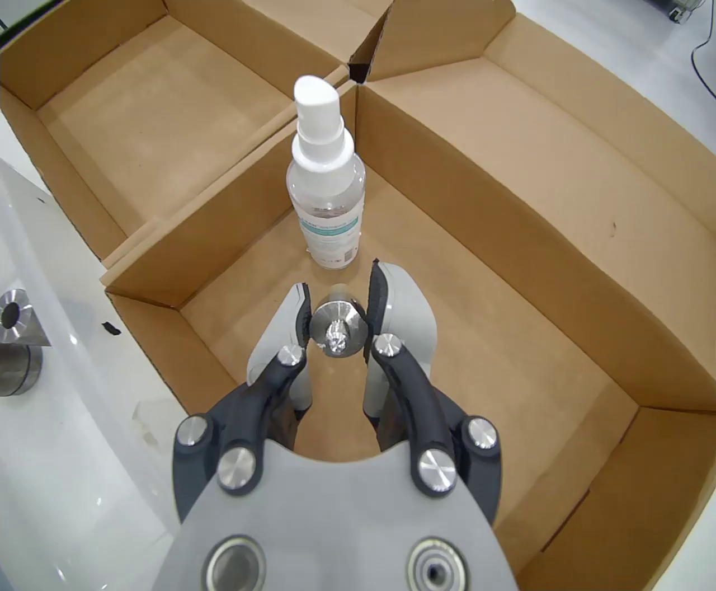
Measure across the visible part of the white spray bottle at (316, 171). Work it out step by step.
Actual span ≈ 3.7 cm
Edge pixels: (288, 169), (365, 176)
Span in pixels = √((365 - 288)² + (176 - 169)²) = 77 px
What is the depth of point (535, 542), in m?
0.166
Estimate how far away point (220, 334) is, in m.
0.206
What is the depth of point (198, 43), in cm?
28.9
